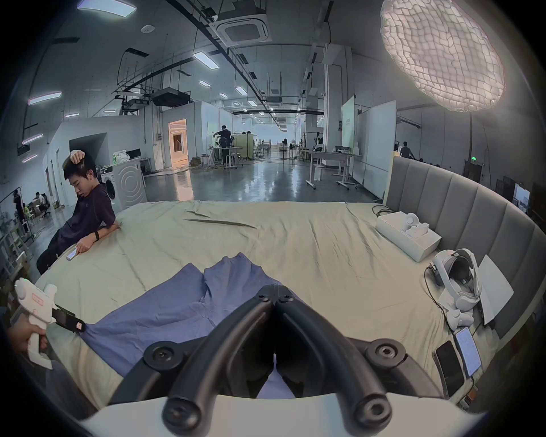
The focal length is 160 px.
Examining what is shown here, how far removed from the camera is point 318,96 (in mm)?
5464

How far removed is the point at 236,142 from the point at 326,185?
454.3 cm

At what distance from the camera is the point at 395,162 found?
2.655 ft

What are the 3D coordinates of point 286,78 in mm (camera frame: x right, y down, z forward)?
(592, -6050, 5254)

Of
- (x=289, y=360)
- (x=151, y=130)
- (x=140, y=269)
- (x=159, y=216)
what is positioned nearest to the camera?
(x=289, y=360)

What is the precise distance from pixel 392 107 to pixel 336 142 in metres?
3.52

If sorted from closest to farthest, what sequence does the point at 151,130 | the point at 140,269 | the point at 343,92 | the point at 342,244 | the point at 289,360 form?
the point at 289,360, the point at 140,269, the point at 342,244, the point at 343,92, the point at 151,130

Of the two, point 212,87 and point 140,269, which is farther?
point 212,87

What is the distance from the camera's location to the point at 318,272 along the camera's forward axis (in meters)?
0.46

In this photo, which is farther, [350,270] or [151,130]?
[151,130]

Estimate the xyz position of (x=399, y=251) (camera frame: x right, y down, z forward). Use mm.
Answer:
(516, 133, 517)

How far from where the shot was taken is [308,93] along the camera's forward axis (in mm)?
5509

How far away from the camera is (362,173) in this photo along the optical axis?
127.13 inches

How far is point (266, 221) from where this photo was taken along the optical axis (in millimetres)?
757

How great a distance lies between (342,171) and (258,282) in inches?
203.38

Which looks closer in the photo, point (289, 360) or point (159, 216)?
point (289, 360)

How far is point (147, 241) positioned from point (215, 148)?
240.81 inches

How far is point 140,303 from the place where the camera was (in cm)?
30.4

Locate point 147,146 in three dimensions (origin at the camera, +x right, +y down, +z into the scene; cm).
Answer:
(-554.6, -318.1, 527.3)

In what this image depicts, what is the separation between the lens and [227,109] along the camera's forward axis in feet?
20.15

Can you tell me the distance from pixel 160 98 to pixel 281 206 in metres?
7.21

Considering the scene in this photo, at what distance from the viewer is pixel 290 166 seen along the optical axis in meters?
5.44

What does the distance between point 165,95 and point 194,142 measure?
2524 mm
